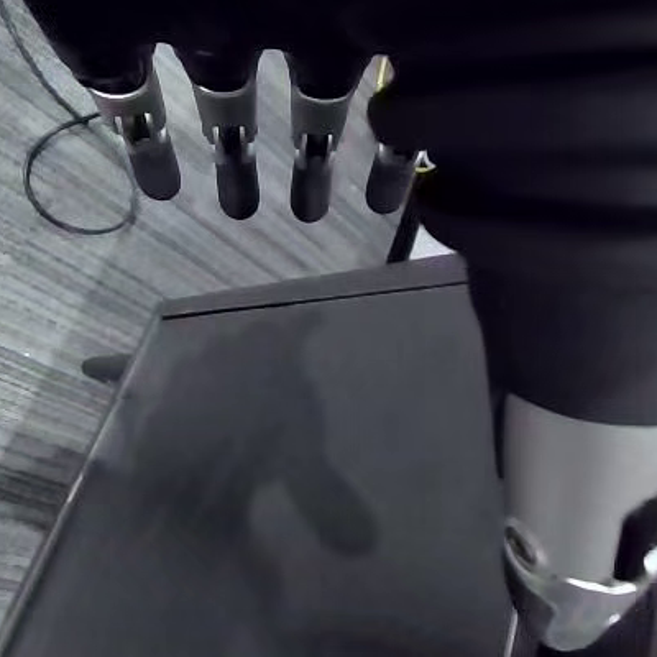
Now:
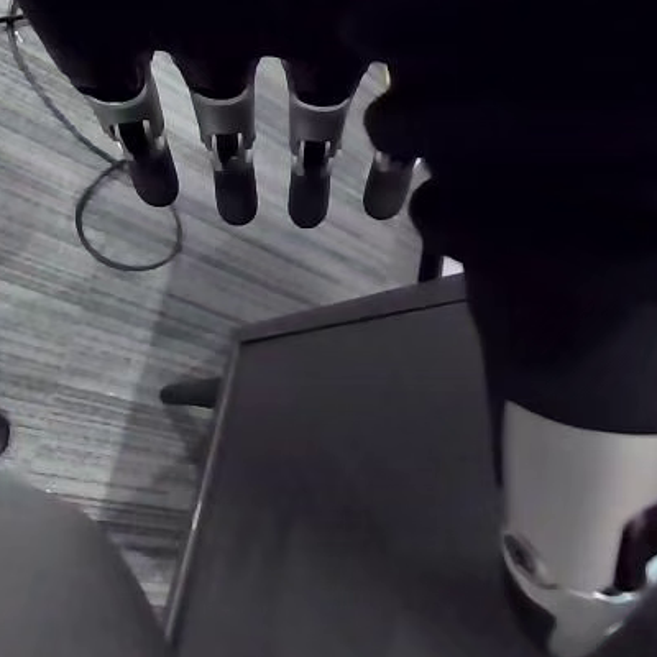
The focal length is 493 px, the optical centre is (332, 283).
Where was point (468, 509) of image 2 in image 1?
[340, 510]
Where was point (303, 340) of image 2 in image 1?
[224, 321]
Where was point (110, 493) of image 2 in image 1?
[5, 458]
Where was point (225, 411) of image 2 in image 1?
[130, 384]
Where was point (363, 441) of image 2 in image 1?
[257, 429]
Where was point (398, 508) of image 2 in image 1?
[273, 502]
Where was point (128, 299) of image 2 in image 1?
[65, 260]
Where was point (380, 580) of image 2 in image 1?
[239, 577]
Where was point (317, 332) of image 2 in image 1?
[239, 314]
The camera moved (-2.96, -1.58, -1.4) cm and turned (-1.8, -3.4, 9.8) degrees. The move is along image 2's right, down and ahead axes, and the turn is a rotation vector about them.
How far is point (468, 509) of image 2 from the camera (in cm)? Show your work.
In image 1: (340, 510)
Lens distortion: small
Without the rotation = (340, 510) rotated by (1.8, 3.4, -9.8) degrees = (406, 486)
Disparity in x = 406 - 468 = -62 px
Pixels from centre = 406 - 332 = 74 px
Depth = (focal length × move right - pixels from centre × move ahead) / disparity = (493 × (-2.96) - 74 × (-1.4)) / (-62) = (-1459.28 - (-103.6)) / (-62) = -1355.68 / (-62) = 21.9 cm
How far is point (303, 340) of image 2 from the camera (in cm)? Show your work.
In image 1: (224, 321)
Lens distortion: small
Without the rotation = (224, 321) rotated by (1.8, 3.4, -9.8) degrees = (261, 320)
Disparity in x = 261 - 303 = -42 px
Pixels from centre = 261 - 332 = -71 px
Depth = (focal length × move right - pixels from centre × move ahead) / disparity = (493 × (-2.96) - (-71) × (-1.4)) / (-42) = (-1459.28 - 99.4) / (-42) = -1558.68 / (-42) = 37.1 cm
